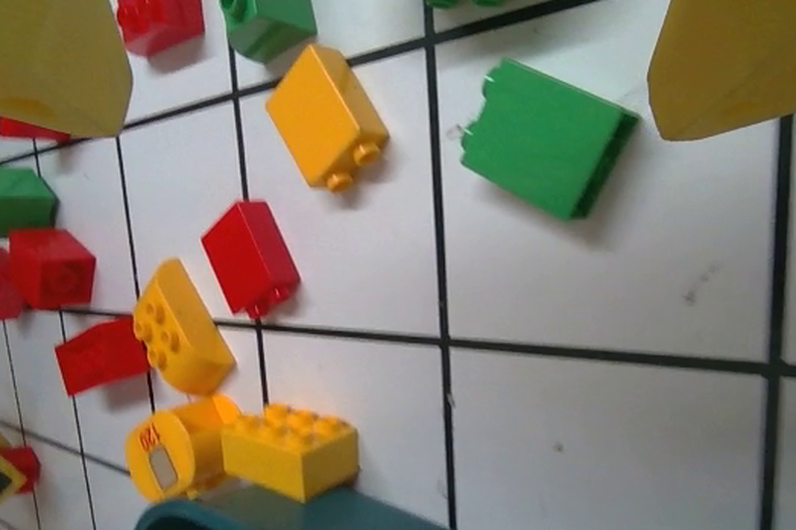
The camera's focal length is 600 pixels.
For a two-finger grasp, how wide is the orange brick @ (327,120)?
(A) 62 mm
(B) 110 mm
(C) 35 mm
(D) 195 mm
C
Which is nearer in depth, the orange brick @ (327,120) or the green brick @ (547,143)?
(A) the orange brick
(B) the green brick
B
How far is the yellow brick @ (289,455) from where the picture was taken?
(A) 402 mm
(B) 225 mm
B
